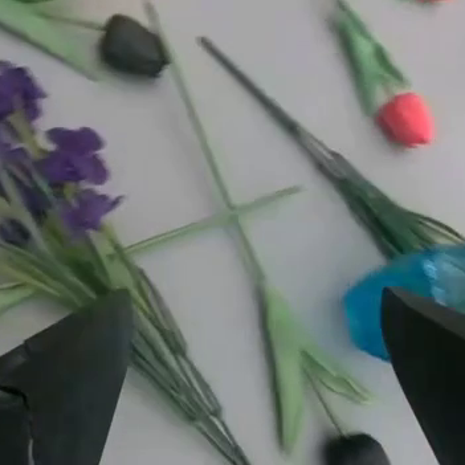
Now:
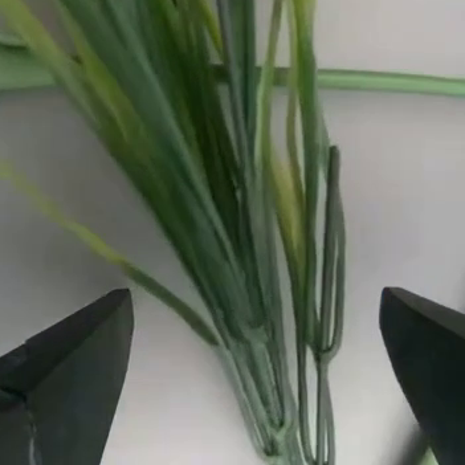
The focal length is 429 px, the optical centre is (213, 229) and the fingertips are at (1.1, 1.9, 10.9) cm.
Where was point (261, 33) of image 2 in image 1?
[99, 245]
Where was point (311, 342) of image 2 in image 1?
[179, 352]
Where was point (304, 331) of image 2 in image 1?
[172, 349]
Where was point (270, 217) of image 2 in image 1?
[133, 306]
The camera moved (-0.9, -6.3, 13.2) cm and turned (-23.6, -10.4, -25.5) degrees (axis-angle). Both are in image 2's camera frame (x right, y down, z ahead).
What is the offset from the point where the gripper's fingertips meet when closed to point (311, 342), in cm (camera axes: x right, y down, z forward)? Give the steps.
Same point in image 1: (179, 352)
Lens distortion: small
Corrected for the turn = (179, 352) rotated by (23.6, 10.4, 25.5) degrees = (246, 168)
Disparity in y = 168 - 342 = -174 px
Pixels from centre = 168 - 229 = -61 px
Depth = (focal length * move down - pixels from centre * move ahead) / disparity = (429 * (-6.3) - (-61) * 13.2) / (-174) = (-2702.7 - (-805.2)) / (-174) = -1897.5 / (-174) = 10.9 cm
Right of the camera = (x - centre x) * depth / focal length = (311 - 213) * 10.9 / 429 = 2.5 cm
Down from the camera = (y - centre y) * depth / focal length = (342 - 229) * 10.9 / 429 = 2.9 cm
Offset = (right, down, depth) - fingertips = (2.5, 2.9, 10.9) - (1.1, 1.9, 10.9) = (1.4, 1.0, 0.0) cm
Would closing now pinch that exact spot? yes
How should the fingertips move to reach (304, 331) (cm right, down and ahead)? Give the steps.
Same point in image 1: (172, 349)
Lens distortion: small
Corrected for the turn = (172, 349) rotated by (23.6, 10.4, 25.5) degrees = (241, 163)
Disparity in y = 163 - 331 = -168 px
Pixels from centre = 163 - 229 = -66 px
Depth = (focal length * move down - pixels from centre * move ahead) / disparity = (429 * (-6.3) - (-66) * 13.2) / (-168) = (-2702.7 - (-871.2)) / (-168) = -1831.5 / (-168) = 10.9 cm
Right of the camera = (x - centre x) * depth / focal length = (304 - 213) * 10.9 / 429 = 2.3 cm
Down from the camera = (y - centre y) * depth / focal length = (331 - 229) * 10.9 / 429 = 2.6 cm
Offset = (right, down, depth) - fingertips = (2.3, 2.6, 10.9) - (1.1, 1.9, 10.9) = (1.2, 0.7, 0.0) cm
Would closing now pinch that exact spot? yes
